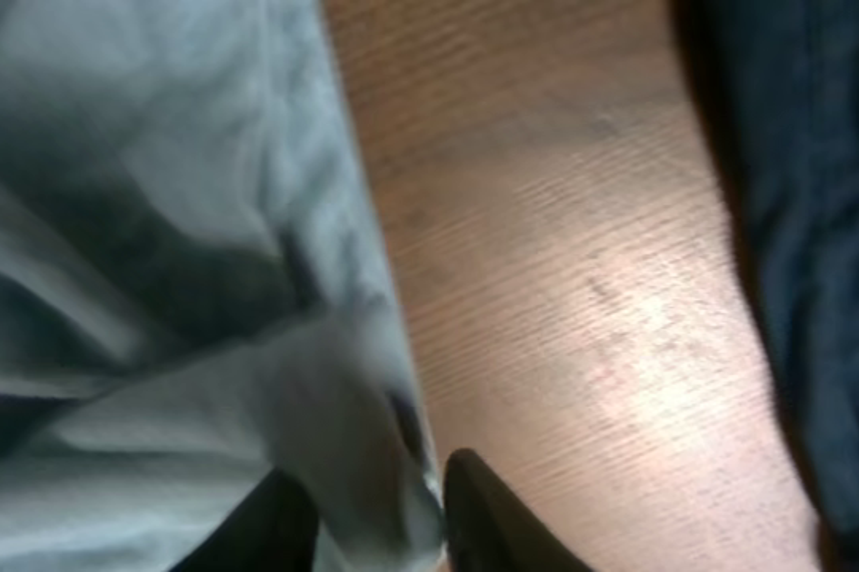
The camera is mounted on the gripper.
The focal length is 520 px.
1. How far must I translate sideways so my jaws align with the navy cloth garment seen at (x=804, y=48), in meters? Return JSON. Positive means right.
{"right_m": 0.080}
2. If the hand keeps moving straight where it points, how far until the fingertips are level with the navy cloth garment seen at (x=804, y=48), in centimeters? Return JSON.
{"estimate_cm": 3.5}
